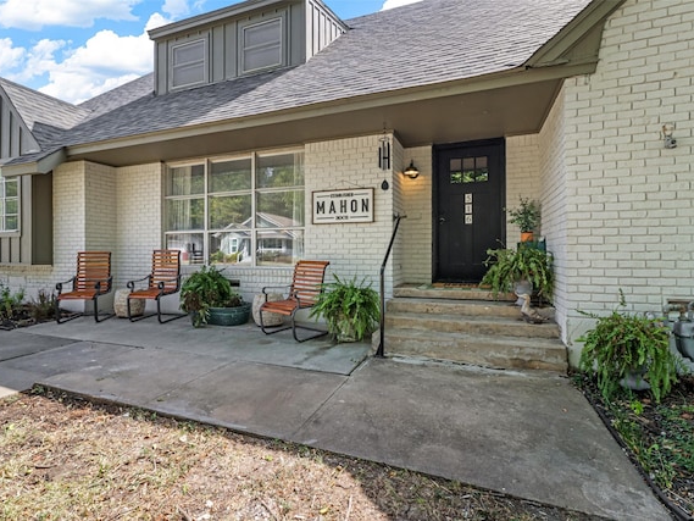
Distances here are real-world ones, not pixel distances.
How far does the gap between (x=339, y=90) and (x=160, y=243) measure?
4.34 metres

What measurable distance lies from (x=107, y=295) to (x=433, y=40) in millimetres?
6860

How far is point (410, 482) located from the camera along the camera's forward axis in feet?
6.24

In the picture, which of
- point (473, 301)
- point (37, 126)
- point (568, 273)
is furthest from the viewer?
point (37, 126)

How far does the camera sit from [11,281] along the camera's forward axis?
6.97 meters

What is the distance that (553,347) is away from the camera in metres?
3.56

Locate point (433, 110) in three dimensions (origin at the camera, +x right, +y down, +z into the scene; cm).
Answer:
(102, -177, 438)

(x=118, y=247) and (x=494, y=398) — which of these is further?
(x=118, y=247)

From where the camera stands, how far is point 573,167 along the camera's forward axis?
11.8 feet

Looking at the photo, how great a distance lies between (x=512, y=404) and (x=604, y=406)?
0.69 meters

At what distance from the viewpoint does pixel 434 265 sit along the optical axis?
575cm

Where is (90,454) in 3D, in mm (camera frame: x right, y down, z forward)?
(-1528, 1154, 2133)

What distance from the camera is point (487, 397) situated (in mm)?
2972

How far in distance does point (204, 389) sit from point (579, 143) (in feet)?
13.4

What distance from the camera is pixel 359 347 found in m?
4.40

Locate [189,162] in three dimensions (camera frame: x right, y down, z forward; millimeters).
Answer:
(-2866, -1772, 6571)

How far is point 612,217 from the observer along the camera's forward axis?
3486 mm

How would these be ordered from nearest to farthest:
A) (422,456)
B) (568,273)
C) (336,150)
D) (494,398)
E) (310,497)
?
(310,497) → (422,456) → (494,398) → (568,273) → (336,150)

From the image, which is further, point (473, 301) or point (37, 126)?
point (37, 126)

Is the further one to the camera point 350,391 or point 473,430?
point 350,391

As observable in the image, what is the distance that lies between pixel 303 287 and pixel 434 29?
435 centimetres

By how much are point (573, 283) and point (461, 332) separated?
118 centimetres

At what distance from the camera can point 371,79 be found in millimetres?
4486
